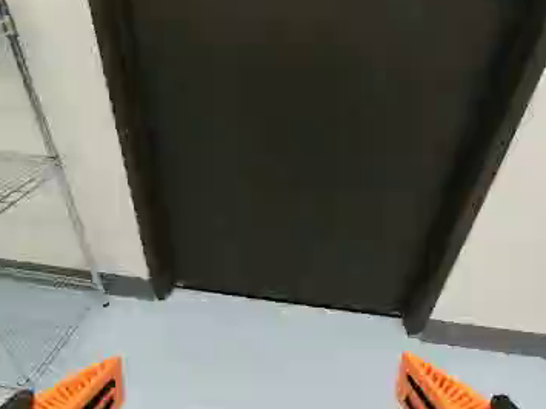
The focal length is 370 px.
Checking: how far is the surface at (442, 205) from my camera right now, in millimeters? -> ~1089 millimeters
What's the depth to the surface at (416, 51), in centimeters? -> ~93.1 centimeters
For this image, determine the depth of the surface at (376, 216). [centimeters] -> ~113.3 centimeters
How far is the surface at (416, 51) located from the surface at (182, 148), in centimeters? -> ~63.7 centimeters
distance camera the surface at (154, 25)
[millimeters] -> ~976 millimeters
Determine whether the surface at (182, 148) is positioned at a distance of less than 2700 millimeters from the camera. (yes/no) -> yes
